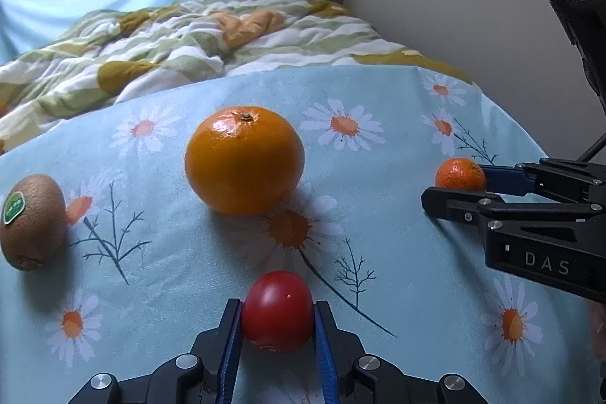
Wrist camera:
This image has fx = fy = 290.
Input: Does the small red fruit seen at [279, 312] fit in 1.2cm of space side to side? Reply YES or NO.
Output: NO
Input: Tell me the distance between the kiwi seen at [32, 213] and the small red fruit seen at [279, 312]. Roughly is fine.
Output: 14cm
